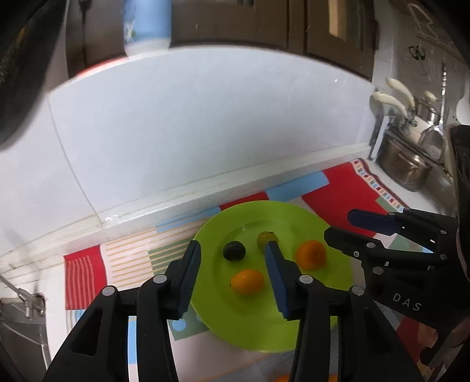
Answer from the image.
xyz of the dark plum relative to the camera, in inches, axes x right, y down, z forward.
(0.1, 2.5, 8.5)
